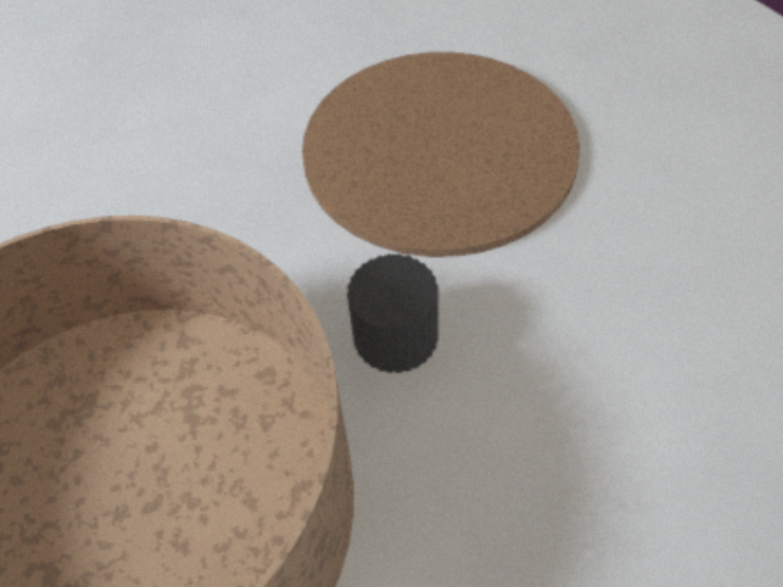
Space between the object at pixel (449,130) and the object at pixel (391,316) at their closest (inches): 0.7 in
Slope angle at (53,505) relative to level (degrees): 0 deg
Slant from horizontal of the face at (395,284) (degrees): 0 deg
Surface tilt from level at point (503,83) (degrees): 0 deg
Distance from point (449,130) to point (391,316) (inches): 3.8 in
